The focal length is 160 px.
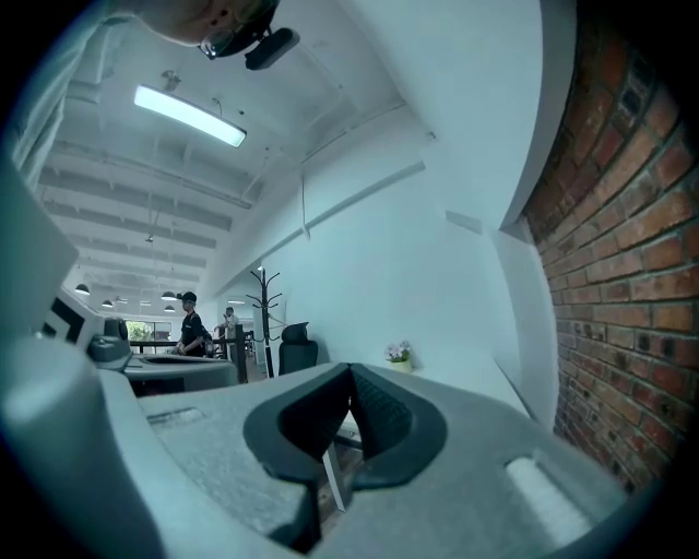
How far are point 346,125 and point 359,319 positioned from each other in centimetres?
224.7

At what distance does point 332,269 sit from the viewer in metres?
1.503

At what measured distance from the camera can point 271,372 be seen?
1.427 metres

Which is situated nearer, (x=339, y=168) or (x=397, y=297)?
(x=397, y=297)

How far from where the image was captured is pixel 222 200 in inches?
101.93

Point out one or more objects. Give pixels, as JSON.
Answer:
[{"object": "person", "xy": [191, 321]}]

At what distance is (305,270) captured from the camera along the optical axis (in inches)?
67.84

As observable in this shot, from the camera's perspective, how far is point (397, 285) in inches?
44.87

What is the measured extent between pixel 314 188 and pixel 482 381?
2.206 meters

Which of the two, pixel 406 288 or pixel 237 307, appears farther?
pixel 237 307

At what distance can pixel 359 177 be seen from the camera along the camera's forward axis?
1413 millimetres

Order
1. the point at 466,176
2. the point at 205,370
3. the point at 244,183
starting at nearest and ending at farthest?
the point at 205,370, the point at 466,176, the point at 244,183

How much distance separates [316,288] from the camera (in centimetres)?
158.6

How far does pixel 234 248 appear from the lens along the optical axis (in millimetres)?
3138

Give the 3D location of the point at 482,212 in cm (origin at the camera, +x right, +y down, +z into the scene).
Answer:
(73.9, -37.2, 74.5)

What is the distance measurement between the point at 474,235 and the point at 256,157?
9.890ft

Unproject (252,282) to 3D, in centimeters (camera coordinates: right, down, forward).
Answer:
(-199.9, 7.0, 312.7)

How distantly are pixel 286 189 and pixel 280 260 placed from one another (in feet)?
3.588
